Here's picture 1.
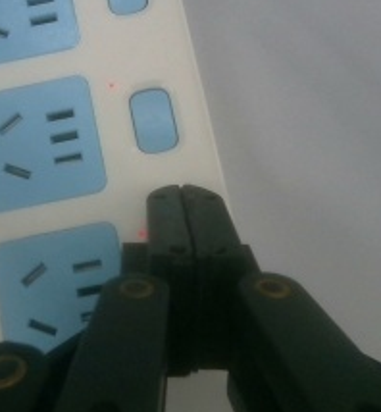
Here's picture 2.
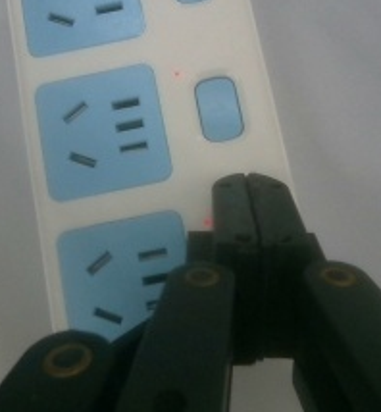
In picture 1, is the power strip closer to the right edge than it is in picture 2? No
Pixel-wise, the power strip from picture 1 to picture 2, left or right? Right
